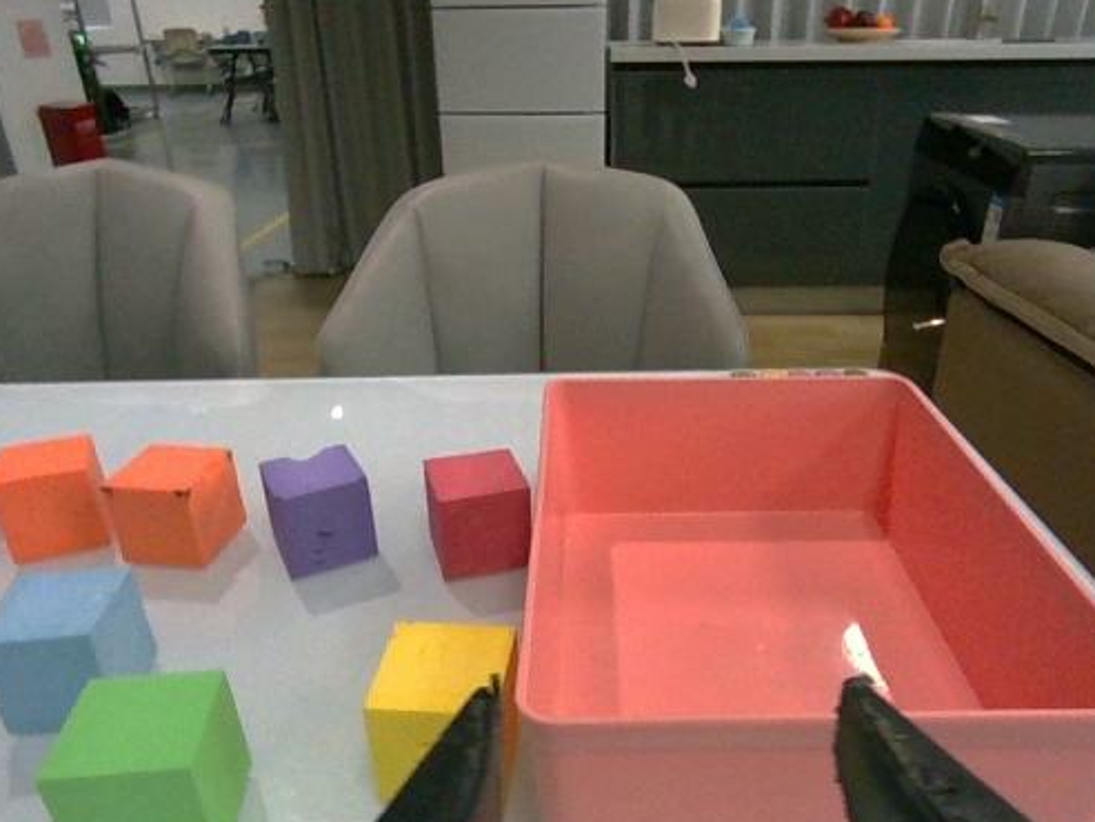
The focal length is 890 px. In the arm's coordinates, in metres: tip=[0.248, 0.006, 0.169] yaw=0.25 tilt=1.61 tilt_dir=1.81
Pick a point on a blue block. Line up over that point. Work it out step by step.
Blue block: at (65, 627)
Where the gripper would land: below the image
Gap right in the image ≈ -0.260 m
Gap up in the image ≈ 0.281 m
Image right, in the arm's axes = (cos(yaw), sin(yaw)) = (cos(0.25), sin(0.25)) = (0.969, 0.247)
Image up, in the arm's axes = (-sin(yaw), cos(yaw)) = (-0.247, 0.969)
Move = gap right · image right + gap up · image up = -0.260 · (0.969, 0.247) + 0.281 · (-0.247, 0.969) = (-0.321, 0.208) m
Target = tip + move = (0.248, 0.006) + (-0.321, 0.208) = (-0.073, 0.214) m
Distance to move = √((-0.321)² + 0.208²) = 0.382 m
Already lined up (within 0.02 m)? 0.382 ≥ 0.02, so no
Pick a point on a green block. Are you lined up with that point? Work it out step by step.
Green block: at (141, 783)
Where the gripper would land: below the image
Gap right in the image ≈ -0.185 m
Gap up in the image ≈ 0.188 m
Image right, in the arm's axes = (cos(yaw), sin(yaw)) = (cos(0.25), sin(0.25)) = (0.969, 0.247)
Image up, in the arm's axes = (-sin(yaw), cos(yaw)) = (-0.247, 0.969)
Move = gap right · image right + gap up · image up = -0.185 · (0.969, 0.247) + 0.188 · (-0.247, 0.969) = (-0.226, 0.136) m
Target = tip + move = (0.248, 0.006) + (-0.226, 0.136) = (0.022, 0.142) m
Distance to move = √((-0.226)² + 0.136²) = 0.264 m
Lined up (within 0.02 m)? 0.264 ≥ 0.02, so no
